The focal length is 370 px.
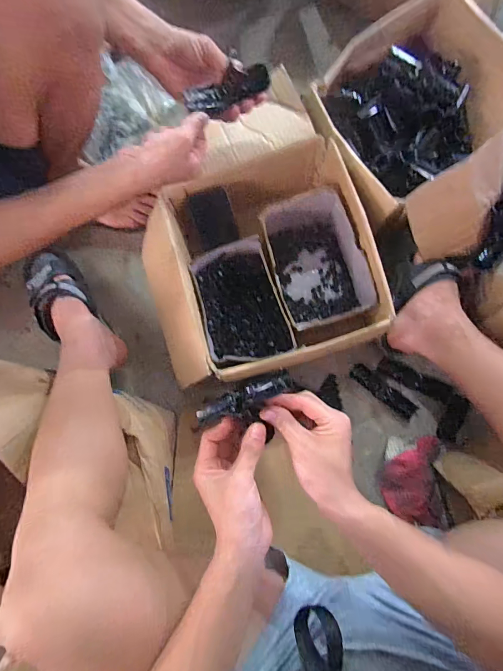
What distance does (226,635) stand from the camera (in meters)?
0.35

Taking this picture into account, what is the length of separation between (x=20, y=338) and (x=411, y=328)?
28.87 inches

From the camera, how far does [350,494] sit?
369mm

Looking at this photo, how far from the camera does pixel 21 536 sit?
38.2 cm

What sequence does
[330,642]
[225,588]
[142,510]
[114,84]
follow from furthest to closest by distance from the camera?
[114,84] > [142,510] > [330,642] > [225,588]

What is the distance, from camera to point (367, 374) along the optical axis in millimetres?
657

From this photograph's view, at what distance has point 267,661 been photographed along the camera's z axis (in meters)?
0.43

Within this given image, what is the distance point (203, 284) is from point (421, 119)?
0.45 metres

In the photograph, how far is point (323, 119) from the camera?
2.006 feet

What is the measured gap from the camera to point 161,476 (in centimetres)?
56.2

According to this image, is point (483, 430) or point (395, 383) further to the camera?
point (395, 383)

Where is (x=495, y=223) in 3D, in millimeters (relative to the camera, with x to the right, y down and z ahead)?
(377, -174, 567)

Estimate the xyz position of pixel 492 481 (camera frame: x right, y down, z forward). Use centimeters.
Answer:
(35.2, 21.3, 53.6)

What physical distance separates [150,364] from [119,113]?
19.50 inches

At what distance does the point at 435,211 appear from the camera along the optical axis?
53.7 centimetres

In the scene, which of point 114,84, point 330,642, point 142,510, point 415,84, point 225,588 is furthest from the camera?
point 114,84

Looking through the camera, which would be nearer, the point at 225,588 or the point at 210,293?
the point at 225,588

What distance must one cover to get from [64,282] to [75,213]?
0.29m

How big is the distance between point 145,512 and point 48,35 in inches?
22.30

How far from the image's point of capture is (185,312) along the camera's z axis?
57.6 cm

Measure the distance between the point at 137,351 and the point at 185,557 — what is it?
365 mm

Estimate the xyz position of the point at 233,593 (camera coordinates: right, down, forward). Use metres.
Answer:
(-0.017, 0.248, 0.353)

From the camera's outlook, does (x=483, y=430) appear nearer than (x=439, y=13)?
Yes
